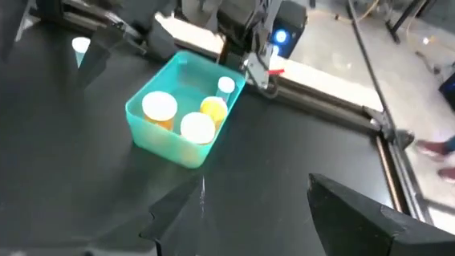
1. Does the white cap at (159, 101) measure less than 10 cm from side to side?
yes
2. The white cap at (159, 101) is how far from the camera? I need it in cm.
approximately 35.5 cm
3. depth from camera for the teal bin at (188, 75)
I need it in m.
approximately 0.471 m
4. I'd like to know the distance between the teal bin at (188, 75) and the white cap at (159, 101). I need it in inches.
approximately 5.3 in
